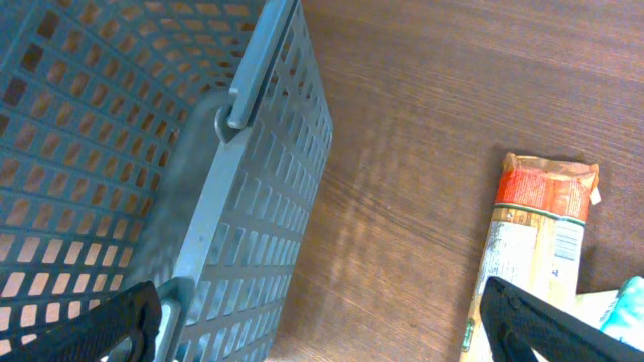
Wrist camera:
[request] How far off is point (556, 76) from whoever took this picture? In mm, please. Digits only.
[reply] 407
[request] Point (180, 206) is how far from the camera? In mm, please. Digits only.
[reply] 459
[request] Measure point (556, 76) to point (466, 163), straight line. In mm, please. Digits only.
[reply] 159
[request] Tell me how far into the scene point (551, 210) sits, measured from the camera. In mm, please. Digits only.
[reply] 336
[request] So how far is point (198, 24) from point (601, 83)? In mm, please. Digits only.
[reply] 477
